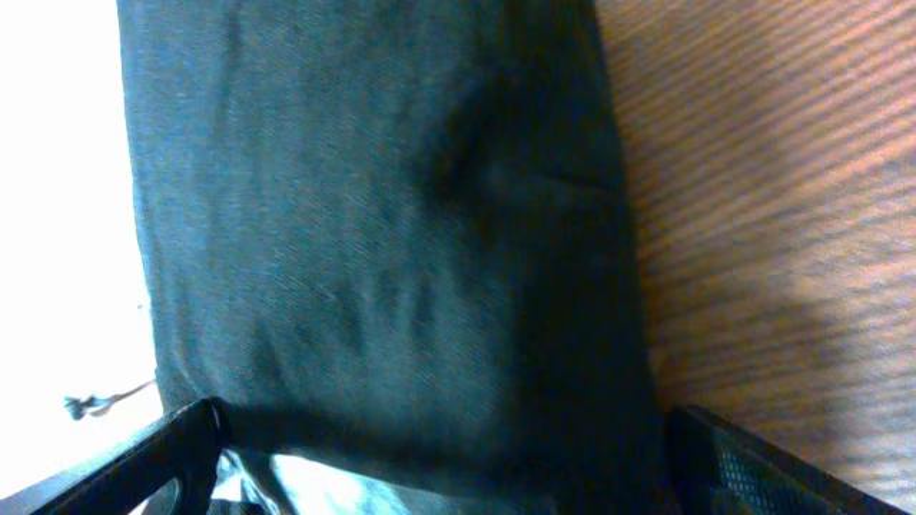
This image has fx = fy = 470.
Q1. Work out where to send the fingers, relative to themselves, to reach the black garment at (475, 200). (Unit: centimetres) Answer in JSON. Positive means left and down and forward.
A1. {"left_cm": -0.5, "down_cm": -4.1, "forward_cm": 2.1}

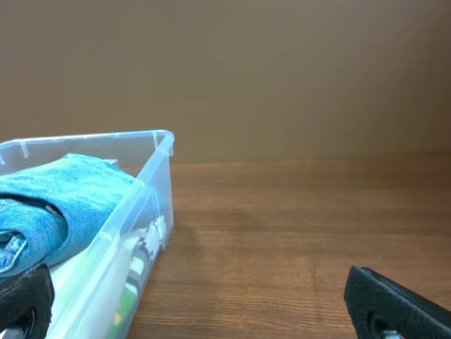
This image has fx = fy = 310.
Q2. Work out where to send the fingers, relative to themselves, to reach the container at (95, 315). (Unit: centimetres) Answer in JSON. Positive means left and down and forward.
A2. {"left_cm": 7.9, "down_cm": 11.2, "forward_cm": 7.9}

